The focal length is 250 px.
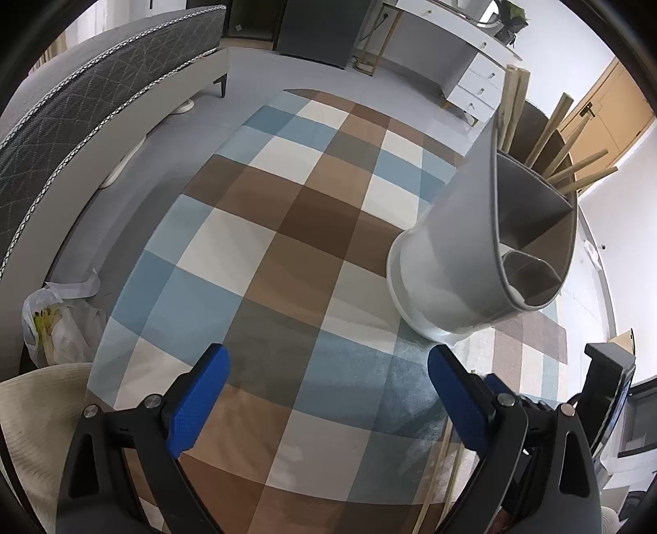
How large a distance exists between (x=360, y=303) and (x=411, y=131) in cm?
32.5

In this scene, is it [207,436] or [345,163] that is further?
[345,163]

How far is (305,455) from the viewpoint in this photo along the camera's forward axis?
0.15m

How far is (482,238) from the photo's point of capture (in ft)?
0.36

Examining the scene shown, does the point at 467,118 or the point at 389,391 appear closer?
the point at 389,391

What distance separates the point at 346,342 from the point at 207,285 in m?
0.12

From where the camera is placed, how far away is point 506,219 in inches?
5.46

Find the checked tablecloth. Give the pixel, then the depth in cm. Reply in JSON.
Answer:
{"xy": [287, 255], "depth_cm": 20.6}

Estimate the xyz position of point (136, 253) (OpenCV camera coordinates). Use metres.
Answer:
(-0.470, -0.066, 0.491)

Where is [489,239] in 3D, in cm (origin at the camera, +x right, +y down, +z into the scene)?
(8.0, -2.0, 10.6)

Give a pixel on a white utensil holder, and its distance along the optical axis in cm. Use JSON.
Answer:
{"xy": [459, 263], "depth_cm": 13.1}

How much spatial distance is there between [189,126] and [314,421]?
97.7 centimetres

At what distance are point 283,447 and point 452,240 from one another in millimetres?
175

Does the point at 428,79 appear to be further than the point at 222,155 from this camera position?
Yes

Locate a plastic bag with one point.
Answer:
(61, 324)

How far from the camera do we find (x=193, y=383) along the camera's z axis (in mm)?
78

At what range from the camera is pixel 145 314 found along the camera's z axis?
0.15m

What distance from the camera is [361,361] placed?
187 mm

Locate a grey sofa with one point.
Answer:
[82,115]

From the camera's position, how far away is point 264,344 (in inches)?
6.83

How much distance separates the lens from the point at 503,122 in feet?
0.28
